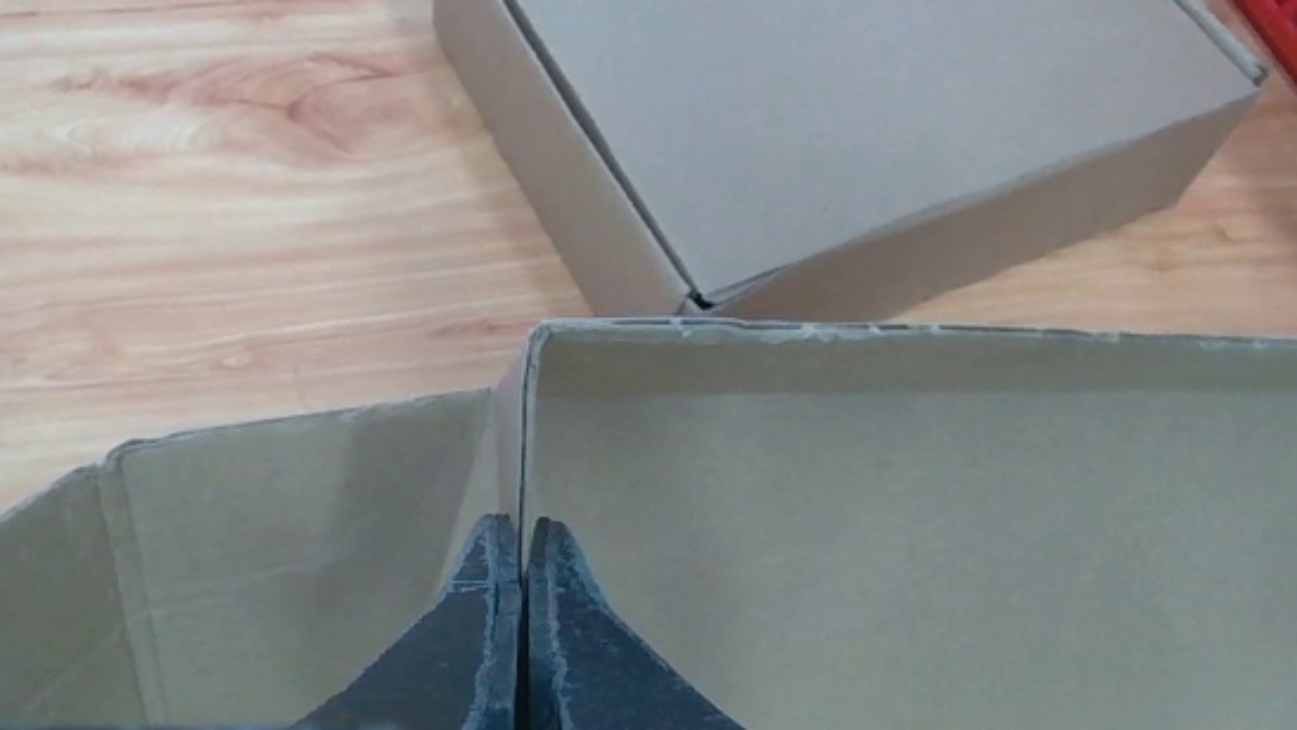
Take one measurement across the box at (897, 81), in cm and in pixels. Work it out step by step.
True span ≈ 30.2 cm
Edge pixels: (463, 81), (1260, 81)
Apparent span = 1260 − 463 = 797 px
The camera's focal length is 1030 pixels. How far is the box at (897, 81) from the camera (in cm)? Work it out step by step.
Depth = focal length × true span / apparent span = 1030 × 30.2 / 797 = 39.0 cm
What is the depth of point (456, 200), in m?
0.390
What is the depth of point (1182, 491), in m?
0.215
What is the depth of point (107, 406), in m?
0.335
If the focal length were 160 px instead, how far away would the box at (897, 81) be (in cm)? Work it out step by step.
Depth = focal length × true span / apparent span = 160 × 30.2 / 797 = 6.1 cm
